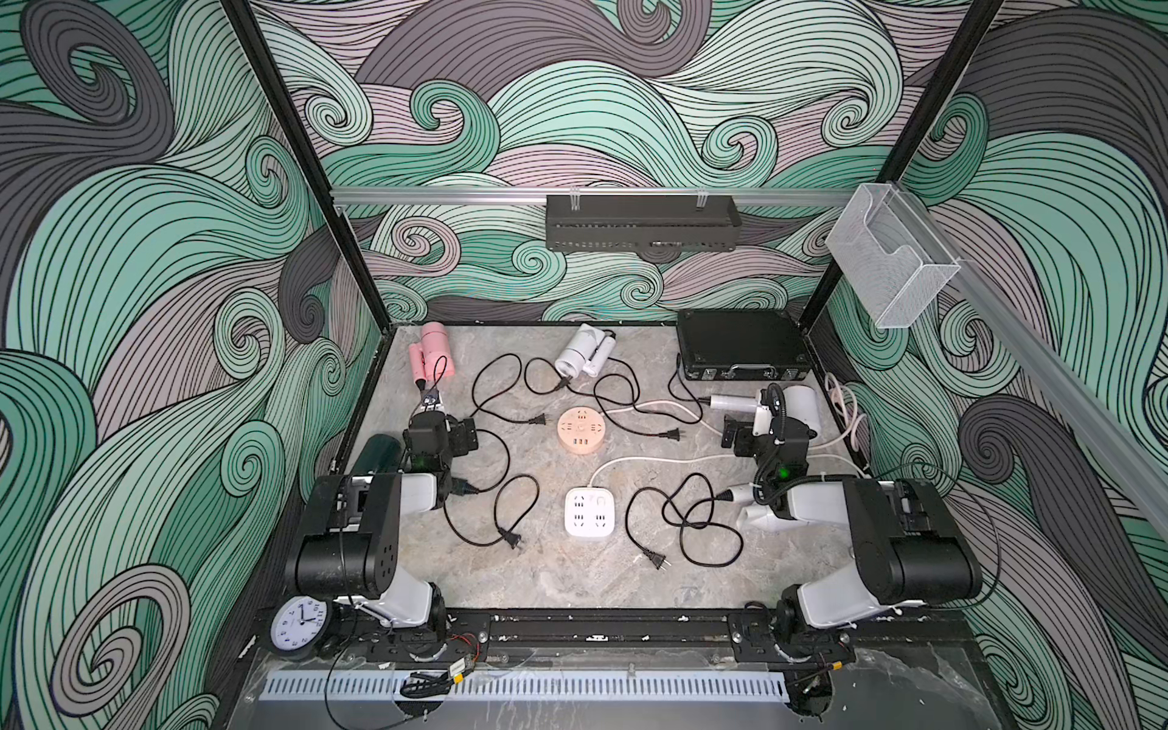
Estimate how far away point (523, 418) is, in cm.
103.7
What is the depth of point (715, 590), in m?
0.799
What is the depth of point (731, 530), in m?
0.868
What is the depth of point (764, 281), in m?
1.185
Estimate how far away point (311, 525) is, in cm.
46.9
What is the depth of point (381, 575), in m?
0.459
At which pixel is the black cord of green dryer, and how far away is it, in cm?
(511, 538), 84.6 cm
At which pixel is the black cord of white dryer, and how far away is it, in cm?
(668, 434), 99.2 cm
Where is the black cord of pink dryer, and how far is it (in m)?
(431, 378), 1.095 m
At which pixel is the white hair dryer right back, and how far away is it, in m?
(802, 402), 0.996 m
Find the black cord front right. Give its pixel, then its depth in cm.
(727, 496), 88.7 cm
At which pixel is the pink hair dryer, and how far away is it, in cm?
(432, 360), 114.0 cm
